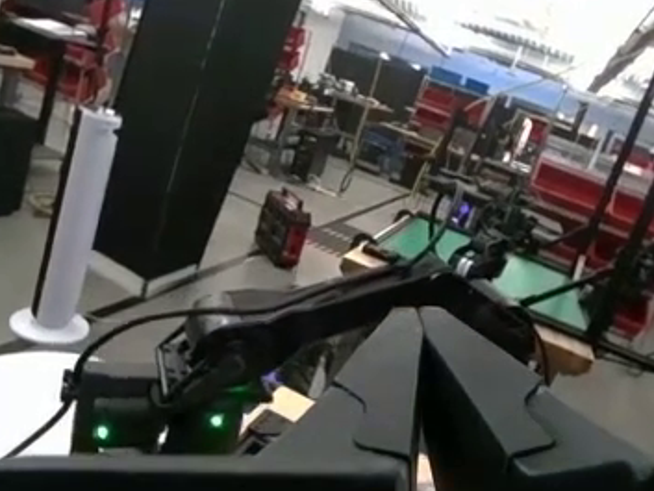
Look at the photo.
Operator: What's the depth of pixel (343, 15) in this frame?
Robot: 5730 millimetres
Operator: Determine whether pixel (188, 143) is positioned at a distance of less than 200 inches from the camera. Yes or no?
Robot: yes
